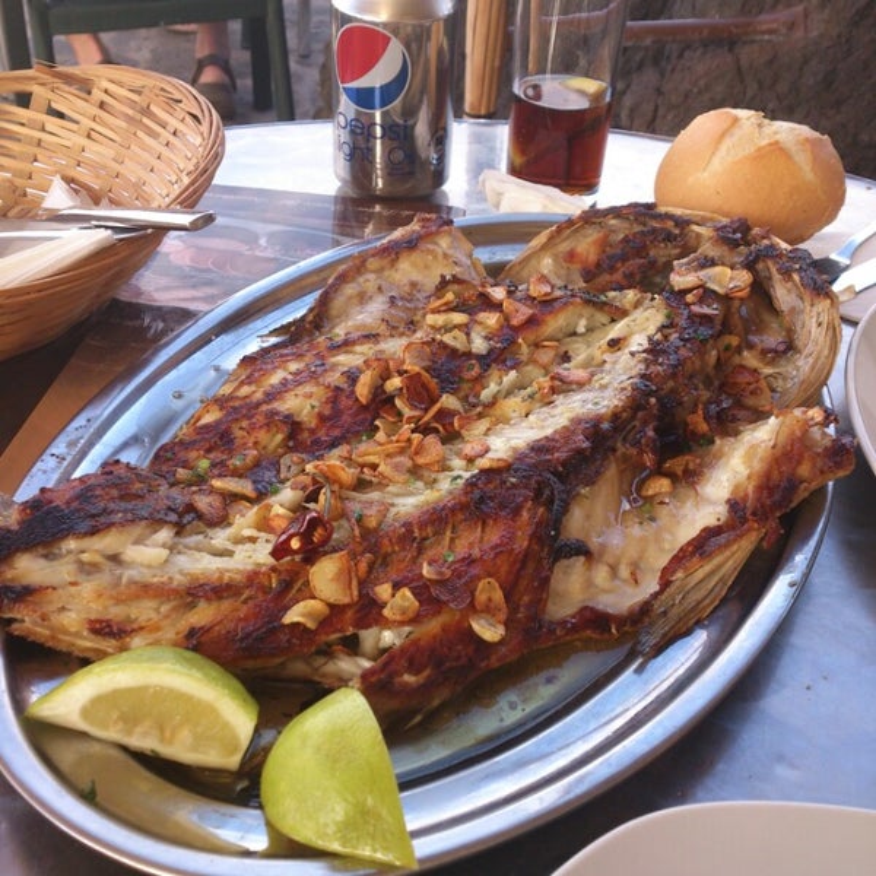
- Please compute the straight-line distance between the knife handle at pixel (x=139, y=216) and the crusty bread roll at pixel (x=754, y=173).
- 289 mm
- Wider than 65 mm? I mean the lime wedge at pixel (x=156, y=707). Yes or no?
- no
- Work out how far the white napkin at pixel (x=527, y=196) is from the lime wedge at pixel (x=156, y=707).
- 394 mm
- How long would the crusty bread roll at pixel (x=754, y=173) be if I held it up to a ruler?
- 88 mm
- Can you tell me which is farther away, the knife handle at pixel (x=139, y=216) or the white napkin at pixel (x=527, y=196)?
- the white napkin
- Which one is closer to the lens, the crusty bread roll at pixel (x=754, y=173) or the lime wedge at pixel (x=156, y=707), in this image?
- the lime wedge
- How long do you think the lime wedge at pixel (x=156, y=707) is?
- 73 mm
